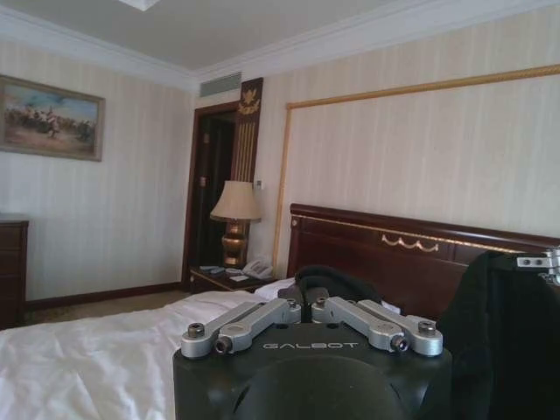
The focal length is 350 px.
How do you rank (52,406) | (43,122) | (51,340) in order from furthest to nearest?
(43,122) → (51,340) → (52,406)

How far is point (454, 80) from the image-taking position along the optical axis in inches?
73.72

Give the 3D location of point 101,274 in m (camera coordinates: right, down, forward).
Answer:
(-1.761, 0.590, 3.380)

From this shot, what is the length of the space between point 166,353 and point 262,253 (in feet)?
5.440

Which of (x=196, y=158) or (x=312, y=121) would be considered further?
(x=196, y=158)

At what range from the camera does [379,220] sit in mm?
2123

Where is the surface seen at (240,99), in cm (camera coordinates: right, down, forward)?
(-37.9, -107.2, 321.0)

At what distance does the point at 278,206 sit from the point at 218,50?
5.067ft

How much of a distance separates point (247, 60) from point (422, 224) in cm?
220.0

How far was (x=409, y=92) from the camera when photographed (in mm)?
2061

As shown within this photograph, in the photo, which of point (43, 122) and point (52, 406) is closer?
point (52, 406)

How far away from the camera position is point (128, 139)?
339.9 centimetres

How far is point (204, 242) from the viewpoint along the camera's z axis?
3.965m

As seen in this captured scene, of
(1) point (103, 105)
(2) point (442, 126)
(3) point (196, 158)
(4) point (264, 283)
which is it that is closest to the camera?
(2) point (442, 126)

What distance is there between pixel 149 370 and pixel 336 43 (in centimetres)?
232.8

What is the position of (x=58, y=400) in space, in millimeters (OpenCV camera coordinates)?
(-645, 539, 992)

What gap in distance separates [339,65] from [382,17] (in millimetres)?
395

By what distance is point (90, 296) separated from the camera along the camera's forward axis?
10.881ft

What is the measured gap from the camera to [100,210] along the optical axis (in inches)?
130.16

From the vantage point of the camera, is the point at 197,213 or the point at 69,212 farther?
the point at 197,213

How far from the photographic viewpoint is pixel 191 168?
151.49 inches

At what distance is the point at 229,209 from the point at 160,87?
173.6 centimetres

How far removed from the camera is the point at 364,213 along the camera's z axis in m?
2.213
